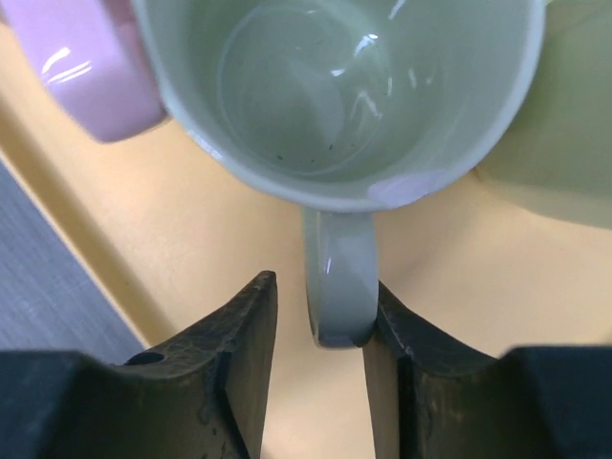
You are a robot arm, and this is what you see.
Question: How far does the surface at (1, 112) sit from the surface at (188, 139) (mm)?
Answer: 67 millimetres

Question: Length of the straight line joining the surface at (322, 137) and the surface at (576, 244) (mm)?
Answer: 134 millimetres

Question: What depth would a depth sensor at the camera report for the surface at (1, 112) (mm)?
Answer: 156 millimetres

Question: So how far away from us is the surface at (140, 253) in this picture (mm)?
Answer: 168 millimetres

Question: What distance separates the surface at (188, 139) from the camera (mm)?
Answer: 166 millimetres

